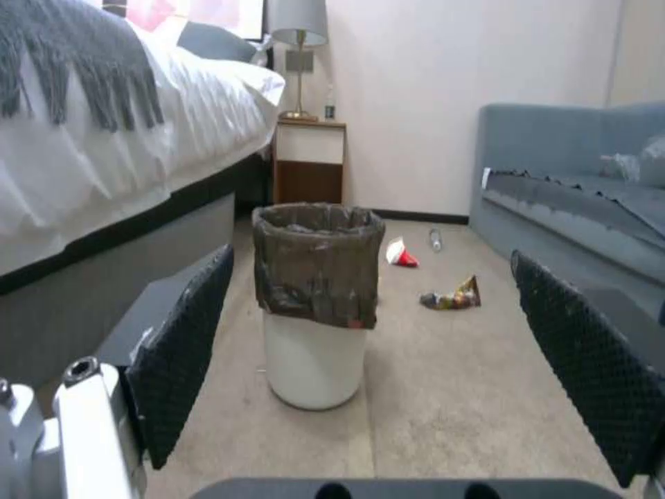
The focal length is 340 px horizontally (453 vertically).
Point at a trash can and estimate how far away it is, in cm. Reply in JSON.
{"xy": [317, 250], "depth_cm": 53.1}
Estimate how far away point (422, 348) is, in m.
0.827
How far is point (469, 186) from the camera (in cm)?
204.0
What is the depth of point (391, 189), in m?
2.064
